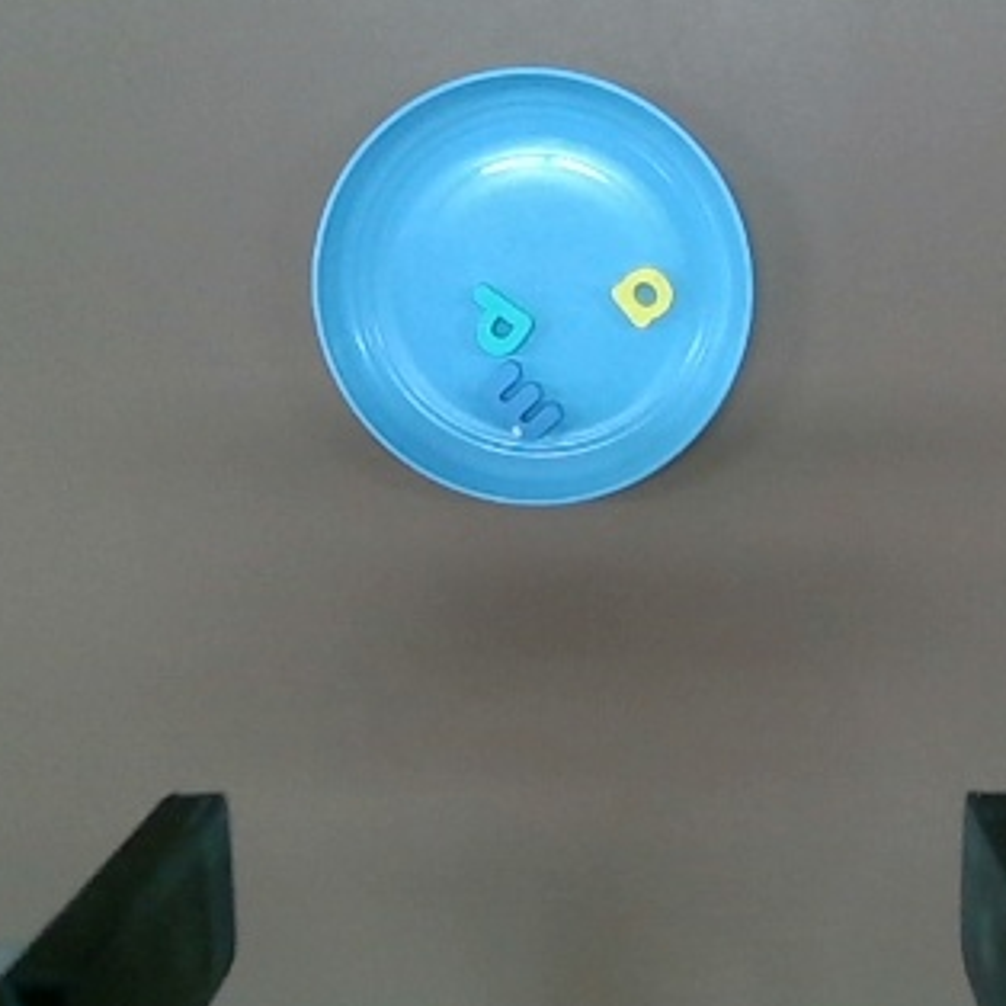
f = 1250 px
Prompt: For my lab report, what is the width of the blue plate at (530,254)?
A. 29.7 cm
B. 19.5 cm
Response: B

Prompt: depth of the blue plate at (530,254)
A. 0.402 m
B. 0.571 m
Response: B

